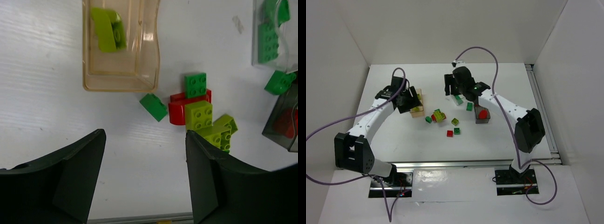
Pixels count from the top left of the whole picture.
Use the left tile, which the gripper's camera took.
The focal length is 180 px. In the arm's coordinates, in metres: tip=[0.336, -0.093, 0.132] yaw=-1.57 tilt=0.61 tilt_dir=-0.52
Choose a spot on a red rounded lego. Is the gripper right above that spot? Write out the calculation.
Red rounded lego: pixel (178, 107)
Going straight down, the gripper lands at: (115, 95)
Offset right in the picture ≈ 0.080 m
Offset up in the picture ≈ -0.013 m
Picture right, in the arm's axes = (cos(yaw), sin(yaw)) = (cos(-1.57), sin(-1.57)) = (0.001, -1.000)
Picture up, in the arm's axes = (-sin(yaw), cos(yaw)) = (1.000, 0.001)
Move = offset right * picture right + offset up * picture up = 0.080 * (0.001, -1.000) + (-0.013) * (1.000, 0.001) = (-0.013, -0.080) m
New position = tip + move = (0.336, -0.093) + (-0.013, -0.080) = (0.323, -0.173) m
Length of the move = sqrt((-0.013)^2 + (-0.080)^2) = 0.081 m
Lined up (within 0.02 m)? 0.081 >= 0.02, so no
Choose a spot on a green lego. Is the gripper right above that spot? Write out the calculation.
Green lego: pixel (195, 84)
Going straight down, the gripper lands at: (115, 95)
Offset right in the picture ≈ 0.112 m
Offset up in the picture ≈ 0.014 m
Picture right, in the arm's axes = (cos(yaw), sin(yaw)) = (cos(-1.57), sin(-1.57)) = (0.001, -1.000)
Picture up, in the arm's axes = (-sin(yaw), cos(yaw)) = (1.000, 0.001)
Move = offset right * picture right + offset up * picture up = 0.112 * (0.001, -1.000) + 0.014 * (1.000, 0.001) = (0.014, -0.112) m
New position = tip + move = (0.336, -0.093) + (0.014, -0.112) = (0.350, -0.205) m
Length of the move = sqrt(0.014^2 + (-0.112)^2) = 0.113 m
Lined up (within 0.02 m)? 0.113 >= 0.02, so no
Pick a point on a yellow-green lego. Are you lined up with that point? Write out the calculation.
Yellow-green lego: pixel (108, 28)
Going straight down, the gripper lands at: (115, 95)
Offset right in the picture ≈ -0.008 m
Offset up in the picture ≈ 0.085 m
Picture right, in the arm's axes = (cos(yaw), sin(yaw)) = (cos(-1.57), sin(-1.57)) = (0.001, -1.000)
Picture up, in the arm's axes = (-sin(yaw), cos(yaw)) = (1.000, 0.001)
Move = offset right * picture right + offset up * picture up = -0.008 * (0.001, -1.000) + 0.085 * (1.000, 0.001) = (0.085, 0.008) m
New position = tip + move = (0.336, -0.093) + (0.085, 0.008) = (0.421, -0.085) m
Length of the move = sqrt(0.085^2 + 0.008^2) = 0.085 m
Lined up (within 0.02 m)? 0.085 >= 0.02, so no
